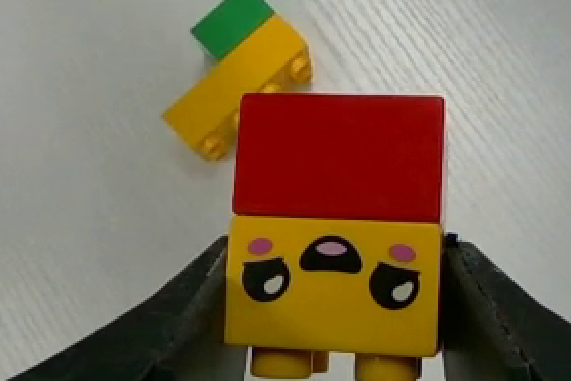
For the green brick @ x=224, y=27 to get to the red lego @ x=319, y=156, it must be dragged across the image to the right.
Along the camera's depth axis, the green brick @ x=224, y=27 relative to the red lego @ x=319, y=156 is farther.
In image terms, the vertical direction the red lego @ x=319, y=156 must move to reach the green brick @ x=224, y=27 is up.
